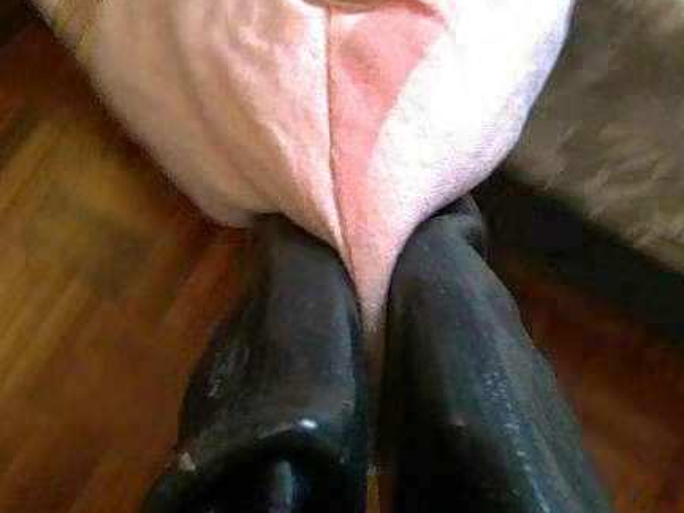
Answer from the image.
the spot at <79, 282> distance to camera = 659 mm
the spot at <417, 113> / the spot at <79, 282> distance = 654 mm
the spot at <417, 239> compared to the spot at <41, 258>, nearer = the spot at <417, 239>
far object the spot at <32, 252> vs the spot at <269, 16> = the spot at <32, 252>
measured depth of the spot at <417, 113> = 73 mm
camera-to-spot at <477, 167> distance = 77 mm
